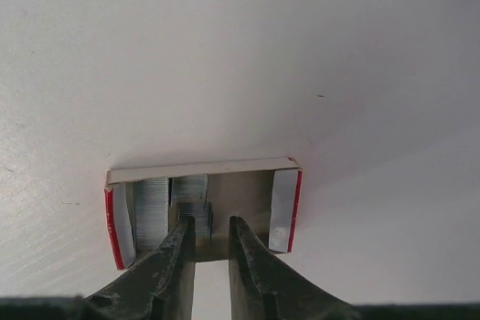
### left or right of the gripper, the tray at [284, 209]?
Should be right.

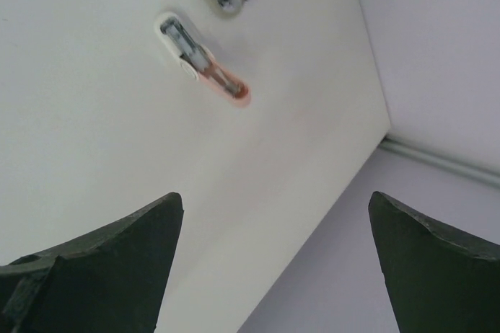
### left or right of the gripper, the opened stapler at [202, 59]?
Should be left.

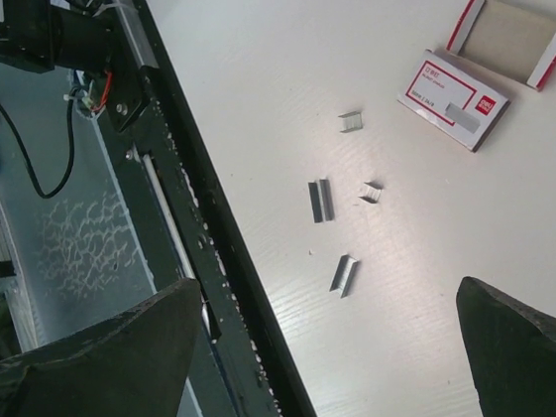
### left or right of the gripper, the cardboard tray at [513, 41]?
Should be right.

